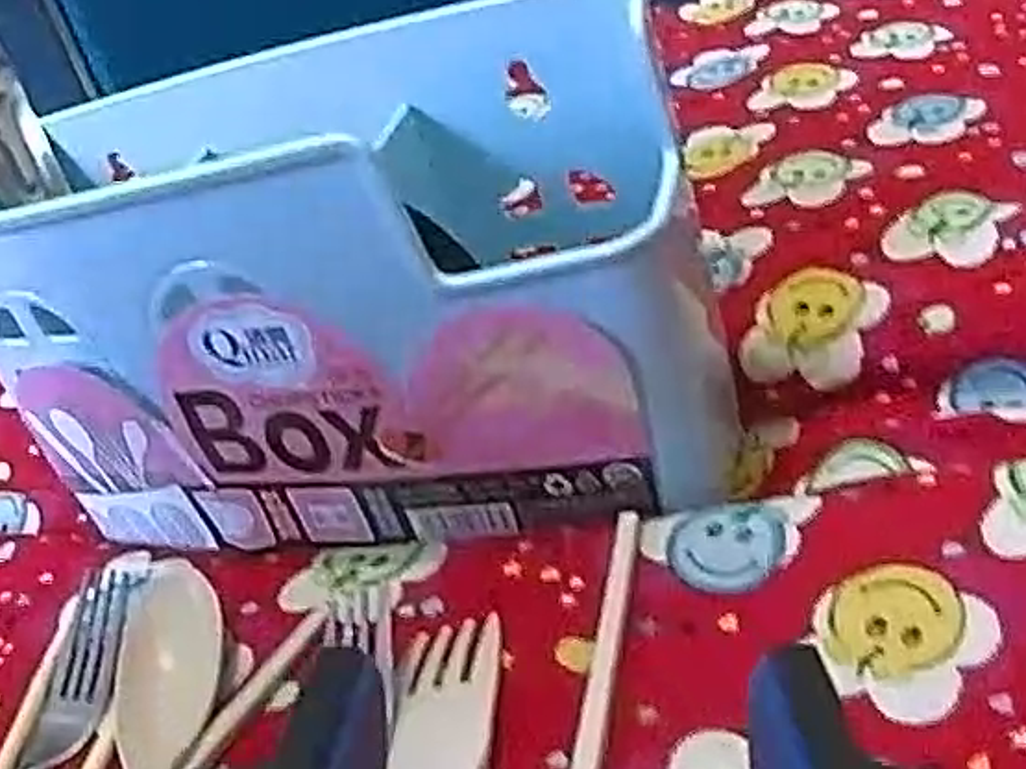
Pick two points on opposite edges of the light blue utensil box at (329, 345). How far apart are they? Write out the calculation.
Physical size: about 12.6 cm
Edges: (265, 53), (372, 540)
Size in pixels = sqrt((372 - 265)^2 + (540 - 53)^2) = 499 px
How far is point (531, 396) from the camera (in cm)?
24.4
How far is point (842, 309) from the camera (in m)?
0.293
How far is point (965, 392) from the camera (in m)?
0.281
